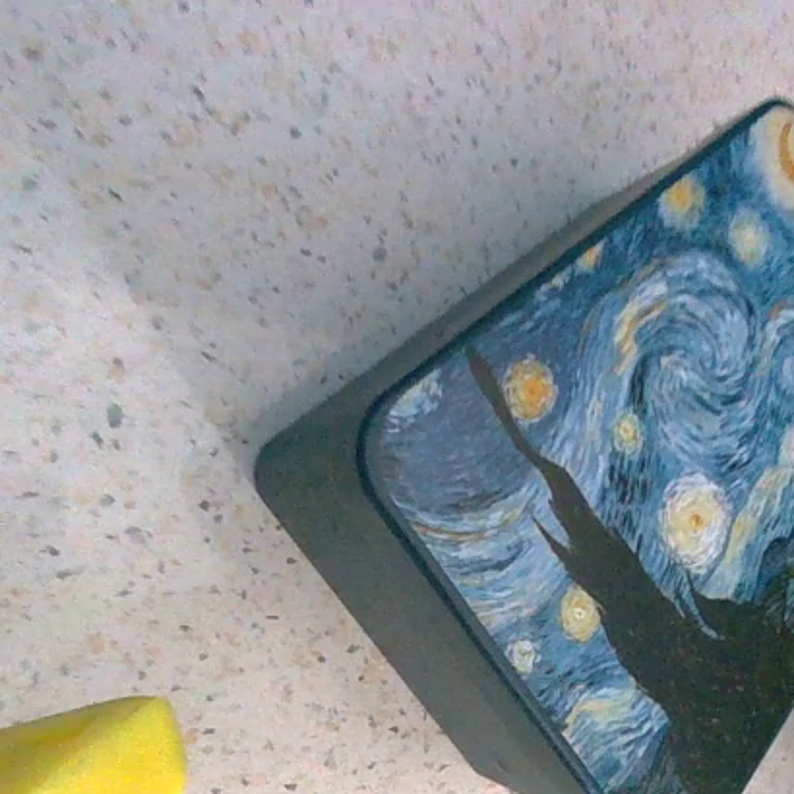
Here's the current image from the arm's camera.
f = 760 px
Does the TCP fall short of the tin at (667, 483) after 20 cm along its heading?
no
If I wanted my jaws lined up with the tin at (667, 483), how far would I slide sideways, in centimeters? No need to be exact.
3 cm to the right
